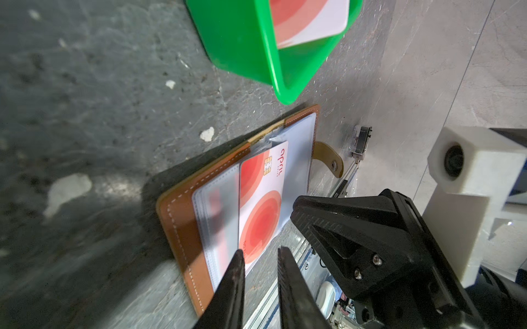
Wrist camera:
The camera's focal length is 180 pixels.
Query: Could you estimate how far the card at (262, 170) is from the gripper's fingertips in each direction? Please give signed x, y, z in inches, where the axes are x right, y down, z forward.
Result: (0.0, -1.6, 1.0)
